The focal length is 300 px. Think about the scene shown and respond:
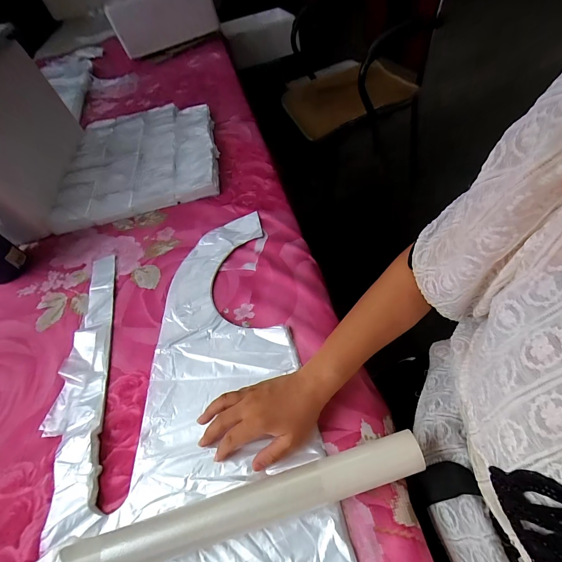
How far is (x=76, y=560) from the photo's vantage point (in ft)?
0.906

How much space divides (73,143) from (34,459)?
704mm

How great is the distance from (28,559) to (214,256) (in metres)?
0.420

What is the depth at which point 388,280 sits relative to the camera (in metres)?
0.347

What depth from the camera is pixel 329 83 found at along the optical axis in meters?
1.305

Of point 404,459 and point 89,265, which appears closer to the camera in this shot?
point 404,459

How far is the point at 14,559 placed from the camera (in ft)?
1.041

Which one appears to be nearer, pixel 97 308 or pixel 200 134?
pixel 97 308

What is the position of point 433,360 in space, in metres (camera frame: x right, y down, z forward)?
(0.207, 0.109, 0.382)

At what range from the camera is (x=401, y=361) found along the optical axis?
0.470 meters

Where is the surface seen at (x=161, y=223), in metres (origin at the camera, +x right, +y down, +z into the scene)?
(-0.226, -0.106, 0.616)

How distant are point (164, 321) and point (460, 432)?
1.372 feet

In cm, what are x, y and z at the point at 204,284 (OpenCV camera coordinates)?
(-12.1, 0.9, 50.5)

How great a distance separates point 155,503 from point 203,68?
122.1 centimetres

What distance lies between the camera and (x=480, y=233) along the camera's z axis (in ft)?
0.639

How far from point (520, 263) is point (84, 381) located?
51.4 centimetres

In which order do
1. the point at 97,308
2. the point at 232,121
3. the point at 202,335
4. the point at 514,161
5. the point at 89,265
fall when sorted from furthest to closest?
the point at 232,121, the point at 89,265, the point at 97,308, the point at 202,335, the point at 514,161

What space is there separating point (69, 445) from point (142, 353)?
0.430 feet

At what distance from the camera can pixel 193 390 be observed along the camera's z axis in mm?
395

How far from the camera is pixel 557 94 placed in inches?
6.37

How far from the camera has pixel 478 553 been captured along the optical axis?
0.237 meters

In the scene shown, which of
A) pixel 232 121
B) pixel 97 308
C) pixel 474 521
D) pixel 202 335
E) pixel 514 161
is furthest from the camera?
pixel 232 121
